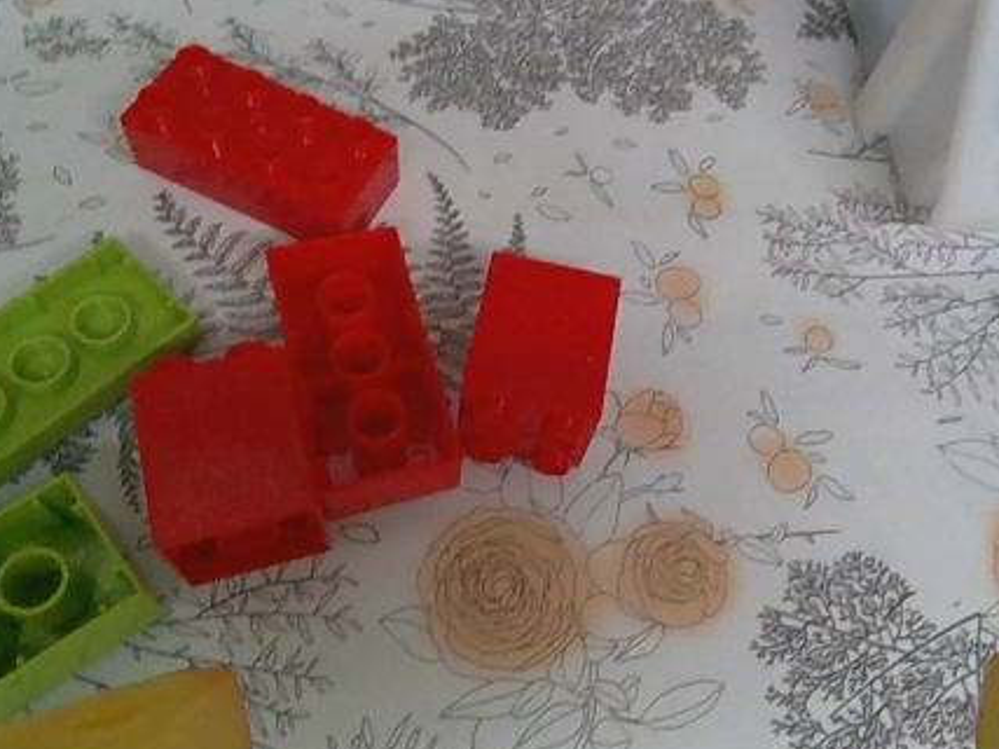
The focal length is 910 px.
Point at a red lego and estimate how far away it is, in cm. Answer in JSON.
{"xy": [225, 132], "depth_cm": 23.0}
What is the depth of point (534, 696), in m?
0.204
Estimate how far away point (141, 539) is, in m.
0.204
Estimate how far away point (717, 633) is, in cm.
21.7
